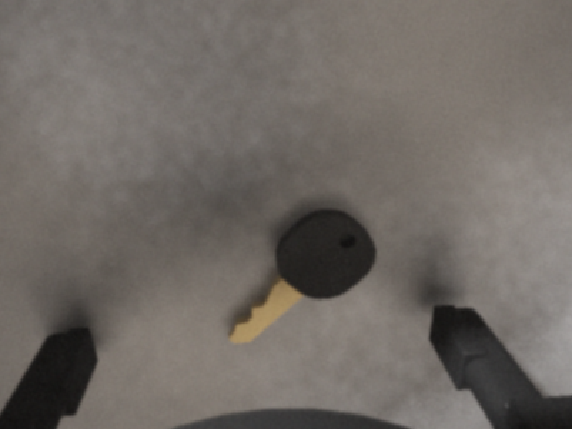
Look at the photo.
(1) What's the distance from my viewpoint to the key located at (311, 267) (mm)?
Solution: 110 mm.
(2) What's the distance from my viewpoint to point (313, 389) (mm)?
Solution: 136 mm.
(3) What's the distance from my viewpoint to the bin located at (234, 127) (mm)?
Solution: 95 mm.
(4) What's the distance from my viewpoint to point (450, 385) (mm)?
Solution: 143 mm.
